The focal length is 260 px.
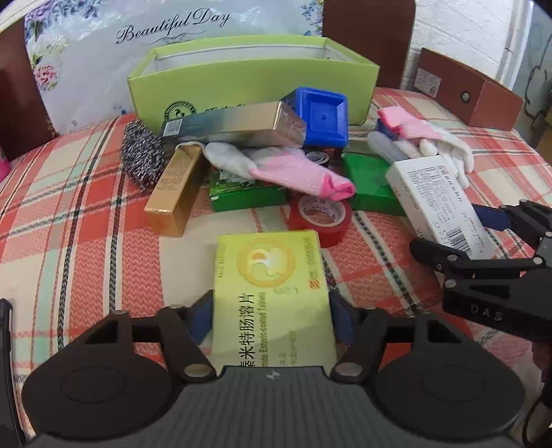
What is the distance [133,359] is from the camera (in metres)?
0.058

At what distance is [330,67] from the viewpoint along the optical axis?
23.2cm

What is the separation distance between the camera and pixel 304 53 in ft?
1.118

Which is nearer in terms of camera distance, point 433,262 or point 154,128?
point 433,262

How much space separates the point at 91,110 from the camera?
312mm

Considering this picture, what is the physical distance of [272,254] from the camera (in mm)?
150

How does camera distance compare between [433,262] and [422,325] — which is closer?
[422,325]

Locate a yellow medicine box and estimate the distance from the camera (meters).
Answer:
(273,289), 0.137 meters

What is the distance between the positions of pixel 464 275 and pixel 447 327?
78mm

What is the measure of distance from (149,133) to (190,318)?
7.43 inches

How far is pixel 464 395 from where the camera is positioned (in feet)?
0.128

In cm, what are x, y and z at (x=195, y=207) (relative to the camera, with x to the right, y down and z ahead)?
(-6.4, -2.2, 20.8)

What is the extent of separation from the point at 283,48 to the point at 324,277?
1.211 feet

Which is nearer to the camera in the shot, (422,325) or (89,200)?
(422,325)

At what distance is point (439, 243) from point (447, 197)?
50 millimetres

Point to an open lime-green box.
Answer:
[252, 79]

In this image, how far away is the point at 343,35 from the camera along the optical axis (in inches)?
13.36

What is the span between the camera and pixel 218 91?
231 millimetres

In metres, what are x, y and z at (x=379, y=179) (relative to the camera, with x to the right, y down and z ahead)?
(0.096, -0.048, 0.212)
